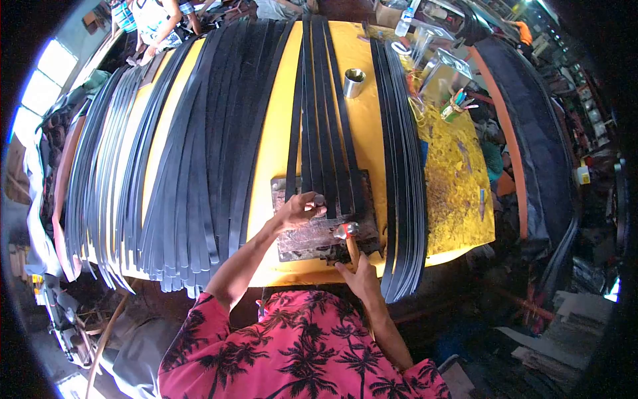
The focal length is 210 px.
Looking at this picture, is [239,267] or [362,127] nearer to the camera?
[239,267]

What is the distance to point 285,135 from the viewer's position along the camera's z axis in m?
0.632

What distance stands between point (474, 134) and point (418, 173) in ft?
1.434

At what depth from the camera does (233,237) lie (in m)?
0.572

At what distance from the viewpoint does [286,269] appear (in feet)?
1.911

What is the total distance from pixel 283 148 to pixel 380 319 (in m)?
0.557

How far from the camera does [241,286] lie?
0.400m

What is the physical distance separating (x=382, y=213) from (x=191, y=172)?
0.615 meters

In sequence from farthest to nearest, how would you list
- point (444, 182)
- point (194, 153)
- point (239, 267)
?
point (444, 182) → point (194, 153) → point (239, 267)

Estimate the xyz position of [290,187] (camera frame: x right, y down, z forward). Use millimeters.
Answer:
(-72, -69, 587)

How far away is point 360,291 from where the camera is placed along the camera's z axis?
442 mm

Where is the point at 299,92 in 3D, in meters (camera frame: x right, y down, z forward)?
(-0.060, -0.435, 0.659)

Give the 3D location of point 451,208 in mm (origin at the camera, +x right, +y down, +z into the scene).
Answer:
(485, -9, 615)

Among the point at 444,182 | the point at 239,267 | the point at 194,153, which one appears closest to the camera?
the point at 239,267

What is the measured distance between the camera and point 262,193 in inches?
23.58

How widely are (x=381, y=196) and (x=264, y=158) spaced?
0.390 meters

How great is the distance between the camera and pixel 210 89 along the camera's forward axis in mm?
587

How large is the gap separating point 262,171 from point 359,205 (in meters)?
0.312

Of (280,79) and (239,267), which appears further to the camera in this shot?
(280,79)

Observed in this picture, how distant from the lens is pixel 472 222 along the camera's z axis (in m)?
0.613

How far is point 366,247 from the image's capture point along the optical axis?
1.903 feet

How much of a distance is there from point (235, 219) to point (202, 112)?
400 millimetres

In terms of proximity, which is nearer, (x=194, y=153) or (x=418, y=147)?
(x=194, y=153)
